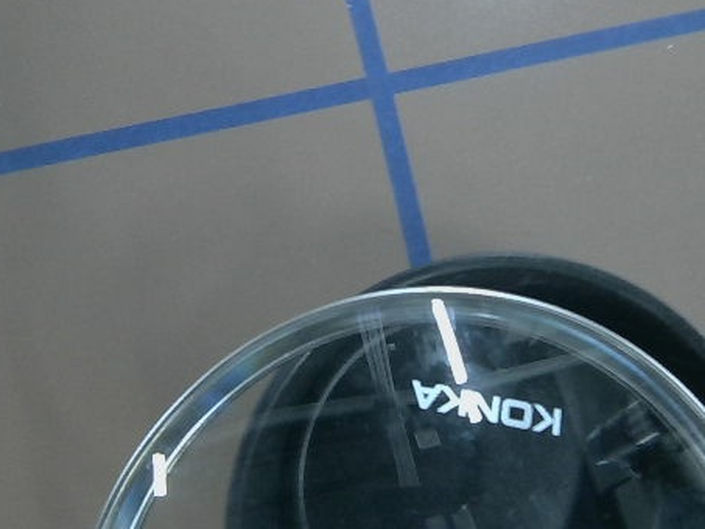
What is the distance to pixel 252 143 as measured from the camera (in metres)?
0.323

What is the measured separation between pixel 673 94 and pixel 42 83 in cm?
28.0

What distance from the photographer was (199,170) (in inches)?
12.71

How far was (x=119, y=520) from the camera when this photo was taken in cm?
20.6

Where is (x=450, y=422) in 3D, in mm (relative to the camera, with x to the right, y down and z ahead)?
(31, 50, 224)

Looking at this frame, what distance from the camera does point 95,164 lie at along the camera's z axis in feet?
1.066

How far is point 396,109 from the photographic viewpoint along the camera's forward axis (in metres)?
0.323

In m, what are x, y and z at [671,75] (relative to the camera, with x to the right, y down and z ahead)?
(0.144, -0.086, 0.319)

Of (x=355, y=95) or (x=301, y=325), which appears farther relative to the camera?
(x=355, y=95)

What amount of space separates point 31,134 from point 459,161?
0.187m

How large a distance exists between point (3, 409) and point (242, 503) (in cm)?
13.6

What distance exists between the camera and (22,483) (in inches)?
12.17

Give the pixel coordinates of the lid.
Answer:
(299, 437)

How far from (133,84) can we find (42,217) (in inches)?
2.74

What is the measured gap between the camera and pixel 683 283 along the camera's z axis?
30.8 centimetres

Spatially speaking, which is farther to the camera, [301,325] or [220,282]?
[220,282]

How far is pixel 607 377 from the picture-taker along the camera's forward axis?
8.27 inches
